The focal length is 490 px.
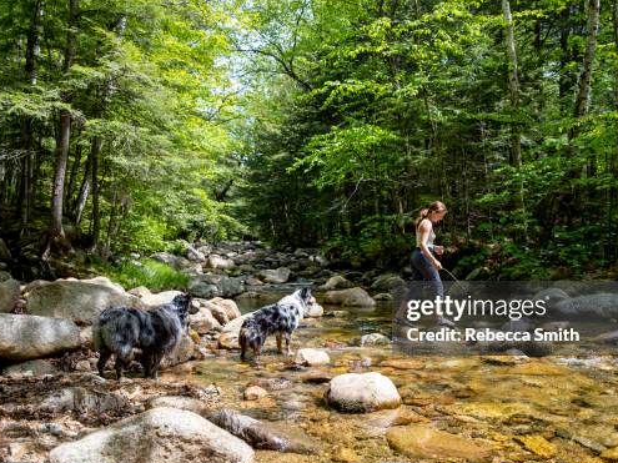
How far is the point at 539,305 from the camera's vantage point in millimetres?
9979

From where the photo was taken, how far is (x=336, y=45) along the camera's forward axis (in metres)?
22.6

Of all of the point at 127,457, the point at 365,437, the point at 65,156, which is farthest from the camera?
the point at 65,156

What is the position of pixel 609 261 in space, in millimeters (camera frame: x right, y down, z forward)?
(7767, 773, 12301)

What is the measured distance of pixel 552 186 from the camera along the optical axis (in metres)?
12.1

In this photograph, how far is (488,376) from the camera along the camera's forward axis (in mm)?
6072

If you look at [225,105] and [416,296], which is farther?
[225,105]

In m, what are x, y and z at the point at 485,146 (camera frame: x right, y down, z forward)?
(5.17, -2.49, 14.10)

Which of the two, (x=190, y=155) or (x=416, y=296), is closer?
(x=416, y=296)

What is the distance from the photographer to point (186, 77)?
13.4 metres

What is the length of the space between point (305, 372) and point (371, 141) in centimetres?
1052

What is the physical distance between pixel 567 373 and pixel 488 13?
17155 millimetres

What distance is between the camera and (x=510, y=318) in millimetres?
9603

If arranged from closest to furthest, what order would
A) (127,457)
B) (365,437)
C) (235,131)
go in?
(127,457) < (365,437) < (235,131)

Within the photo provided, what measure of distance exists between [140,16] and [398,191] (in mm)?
10699

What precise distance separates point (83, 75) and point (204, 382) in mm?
7351

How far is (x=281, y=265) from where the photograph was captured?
25501 mm

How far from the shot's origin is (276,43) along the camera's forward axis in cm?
2472

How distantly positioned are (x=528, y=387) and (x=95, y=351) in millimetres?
5563

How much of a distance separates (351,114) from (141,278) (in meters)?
11.1

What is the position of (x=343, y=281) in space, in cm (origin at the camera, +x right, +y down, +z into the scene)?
(121, 172, 1668)

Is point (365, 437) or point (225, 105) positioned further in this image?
point (225, 105)

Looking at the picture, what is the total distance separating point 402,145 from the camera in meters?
17.4
